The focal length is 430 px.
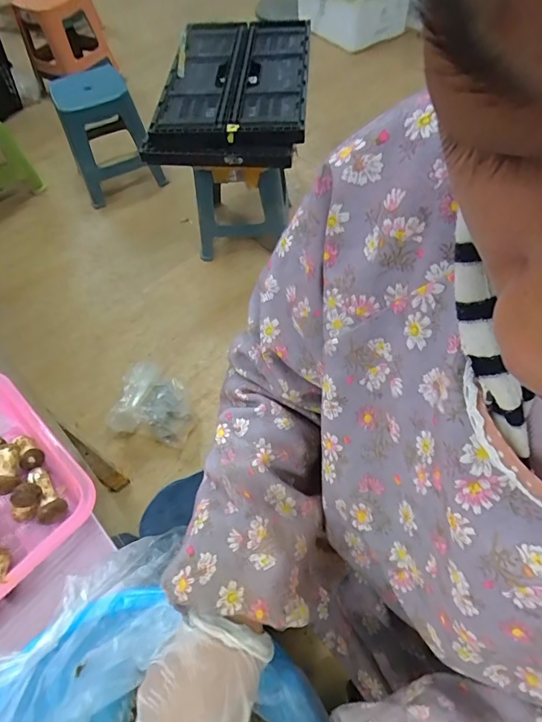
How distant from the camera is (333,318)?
27.5 centimetres

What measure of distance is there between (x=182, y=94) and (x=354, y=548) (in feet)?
4.42

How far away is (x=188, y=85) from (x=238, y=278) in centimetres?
62.9

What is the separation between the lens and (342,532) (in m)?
0.35

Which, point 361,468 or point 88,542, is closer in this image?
point 361,468

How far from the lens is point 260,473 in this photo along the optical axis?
0.34 metres

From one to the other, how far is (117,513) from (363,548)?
1.02 meters

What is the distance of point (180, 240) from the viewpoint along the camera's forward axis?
5.942 feet

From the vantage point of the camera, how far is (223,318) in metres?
1.54

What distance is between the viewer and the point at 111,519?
1.19 metres

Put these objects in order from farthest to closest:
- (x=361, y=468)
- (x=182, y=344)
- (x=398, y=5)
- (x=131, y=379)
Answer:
(x=398, y=5) > (x=182, y=344) > (x=131, y=379) > (x=361, y=468)

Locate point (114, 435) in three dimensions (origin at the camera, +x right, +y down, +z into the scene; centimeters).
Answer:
(-45.2, 21.6, 124.9)

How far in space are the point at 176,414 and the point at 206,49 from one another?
1.16 meters

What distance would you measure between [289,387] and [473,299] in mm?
189

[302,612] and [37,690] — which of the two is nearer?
[302,612]

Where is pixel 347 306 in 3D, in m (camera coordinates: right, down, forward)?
(0.046, -0.033, 0.264)

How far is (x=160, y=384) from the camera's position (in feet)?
4.01

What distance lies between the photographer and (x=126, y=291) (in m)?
1.58

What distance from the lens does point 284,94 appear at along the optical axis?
3.995ft

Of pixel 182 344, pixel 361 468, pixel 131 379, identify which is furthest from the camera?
pixel 182 344

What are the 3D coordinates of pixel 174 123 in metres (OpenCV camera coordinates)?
(-0.271, -0.669, 1.219)

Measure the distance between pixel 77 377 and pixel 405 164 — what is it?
1.33m

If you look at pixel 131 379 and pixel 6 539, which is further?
pixel 131 379
